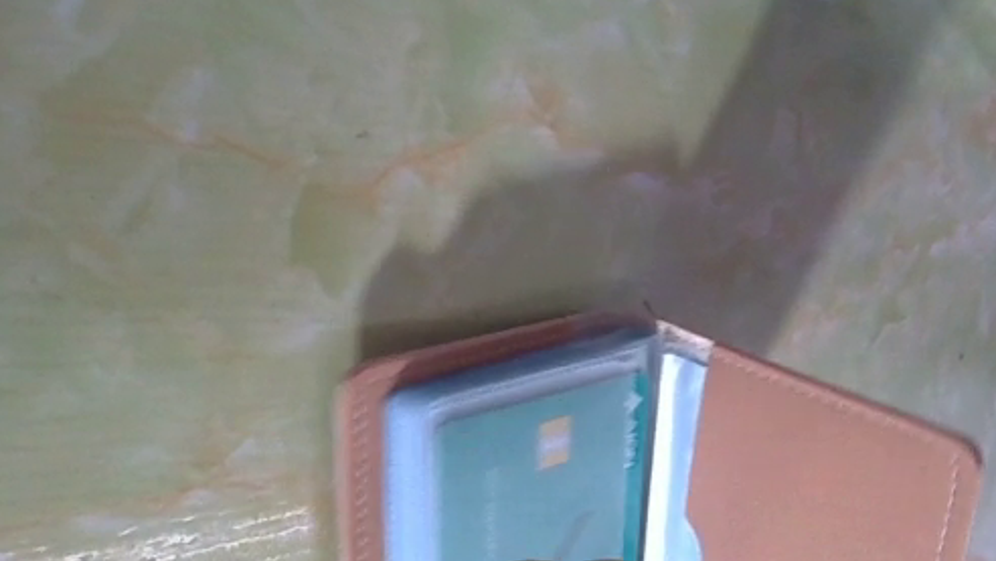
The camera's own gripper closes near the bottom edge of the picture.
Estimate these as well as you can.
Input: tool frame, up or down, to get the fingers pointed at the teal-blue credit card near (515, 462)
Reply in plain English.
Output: Go down.
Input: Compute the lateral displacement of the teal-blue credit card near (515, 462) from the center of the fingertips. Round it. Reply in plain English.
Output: Roughly 1 cm to the left.
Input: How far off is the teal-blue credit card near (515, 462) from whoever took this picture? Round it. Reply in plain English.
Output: Approximately 16 cm.
